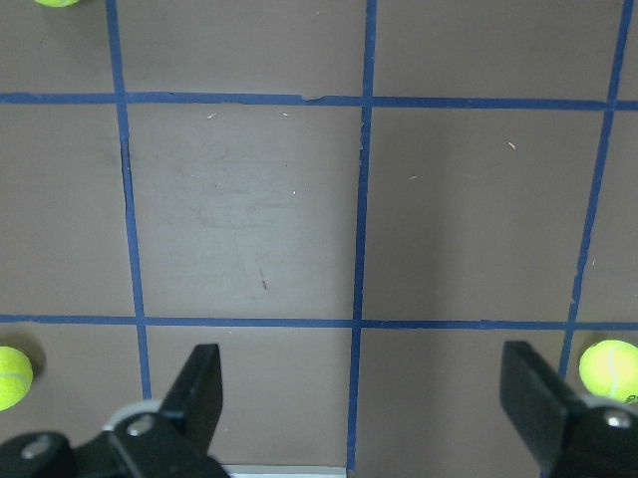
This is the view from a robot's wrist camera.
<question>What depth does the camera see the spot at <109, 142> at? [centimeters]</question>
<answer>46.4</answer>
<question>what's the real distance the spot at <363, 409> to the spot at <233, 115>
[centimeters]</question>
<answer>36.3</answer>
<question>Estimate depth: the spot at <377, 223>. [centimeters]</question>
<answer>48.9</answer>
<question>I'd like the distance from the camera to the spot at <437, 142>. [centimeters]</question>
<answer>46.7</answer>
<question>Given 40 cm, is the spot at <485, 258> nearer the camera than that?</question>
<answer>no</answer>
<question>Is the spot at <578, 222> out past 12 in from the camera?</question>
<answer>yes</answer>
